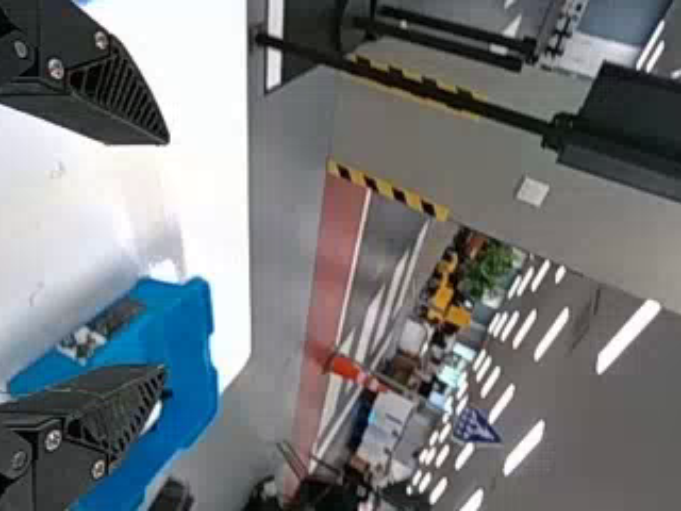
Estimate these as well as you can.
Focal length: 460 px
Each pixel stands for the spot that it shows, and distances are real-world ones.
The distance of pixel (656, 279) from pixel (645, 199) is about 0.45 meters.
The depth of pixel (645, 199) is 2.11 meters.
Along the camera's viewing axis, pixel (473, 194) is 2.52 meters out.
